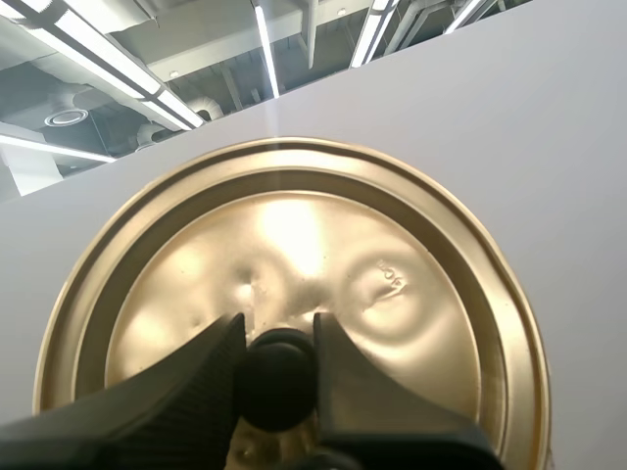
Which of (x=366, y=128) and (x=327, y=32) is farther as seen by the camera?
(x=327, y=32)

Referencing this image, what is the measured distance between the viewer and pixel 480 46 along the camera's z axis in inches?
15.07

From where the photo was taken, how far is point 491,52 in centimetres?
38.0

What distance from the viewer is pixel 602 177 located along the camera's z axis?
336 millimetres

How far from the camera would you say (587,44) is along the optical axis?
0.378m

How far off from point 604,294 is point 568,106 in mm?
177

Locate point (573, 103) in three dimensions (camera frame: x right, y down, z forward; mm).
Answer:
(241, -123, 359)

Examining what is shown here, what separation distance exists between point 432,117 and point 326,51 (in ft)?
6.909

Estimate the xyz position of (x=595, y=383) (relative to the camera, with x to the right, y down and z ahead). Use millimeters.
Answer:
(238, 131, 326)

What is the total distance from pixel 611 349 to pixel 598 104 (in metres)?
0.225

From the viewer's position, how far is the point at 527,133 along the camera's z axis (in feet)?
1.155

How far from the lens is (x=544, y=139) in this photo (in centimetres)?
35.0

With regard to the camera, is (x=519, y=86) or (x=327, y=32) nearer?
(x=519, y=86)

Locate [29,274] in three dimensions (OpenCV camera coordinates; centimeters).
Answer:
(-24.8, 3.6, 32.2)

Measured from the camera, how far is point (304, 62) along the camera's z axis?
223.0 centimetres

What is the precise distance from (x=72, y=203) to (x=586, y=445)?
19.81 inches

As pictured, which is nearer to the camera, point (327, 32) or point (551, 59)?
point (551, 59)

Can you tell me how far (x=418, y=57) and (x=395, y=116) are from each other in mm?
74

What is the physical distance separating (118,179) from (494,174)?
341mm

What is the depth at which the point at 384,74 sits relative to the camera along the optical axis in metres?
0.374

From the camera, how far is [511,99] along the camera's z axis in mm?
363
